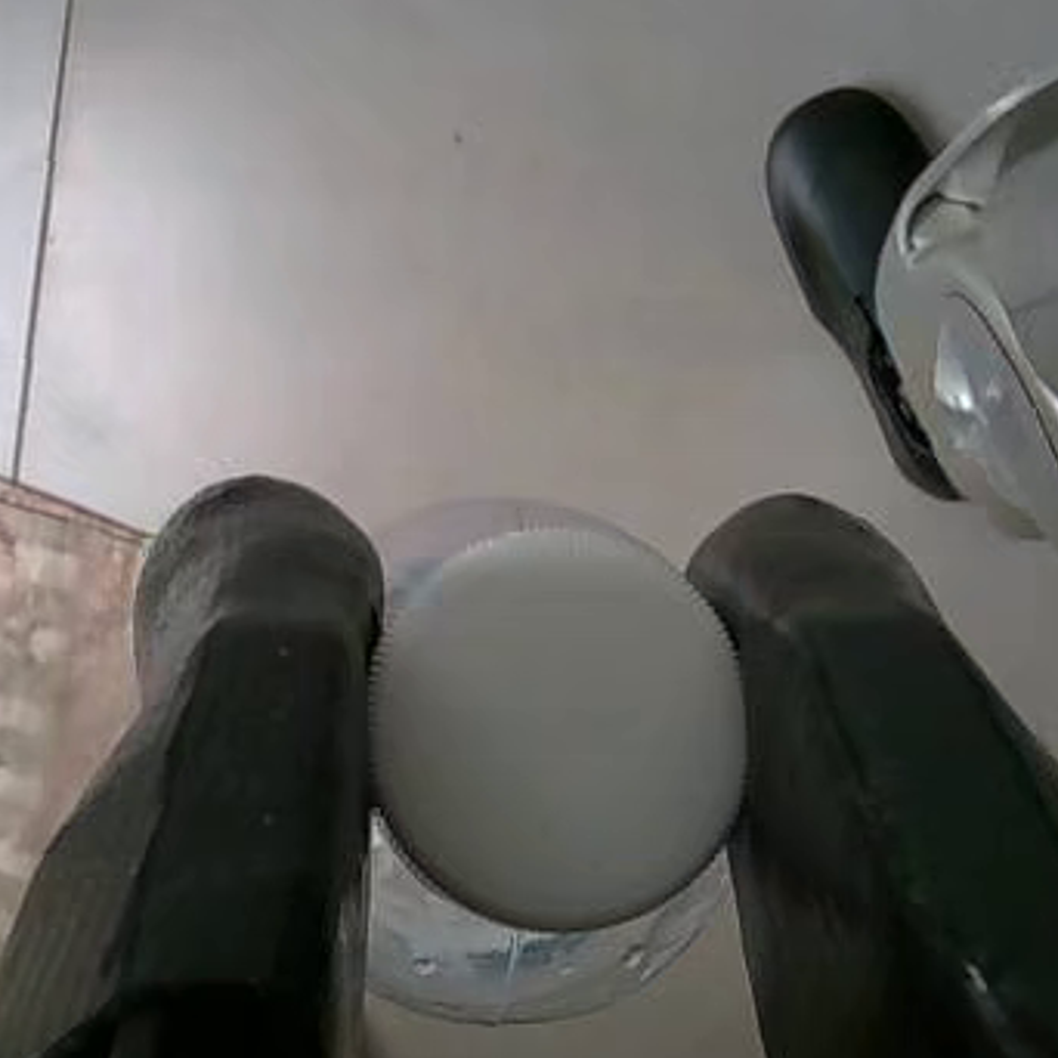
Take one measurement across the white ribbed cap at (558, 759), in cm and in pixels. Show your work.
Actual size: about 2.6 cm
Edge pixels: (558, 530), (558, 929)
Apparent size = 929 - 530 = 399 px
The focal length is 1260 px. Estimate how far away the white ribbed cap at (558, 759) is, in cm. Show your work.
Depth = focal length * actual size / apparent size = 1260 * 2.6 / 399 = 8.2 cm
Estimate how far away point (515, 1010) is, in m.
0.101
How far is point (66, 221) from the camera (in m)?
0.662
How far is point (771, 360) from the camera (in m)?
0.606
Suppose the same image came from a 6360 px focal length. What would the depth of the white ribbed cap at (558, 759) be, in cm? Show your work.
Depth = focal length * actual size / apparent size = 6360 * 2.6 / 399 = 41.4 cm
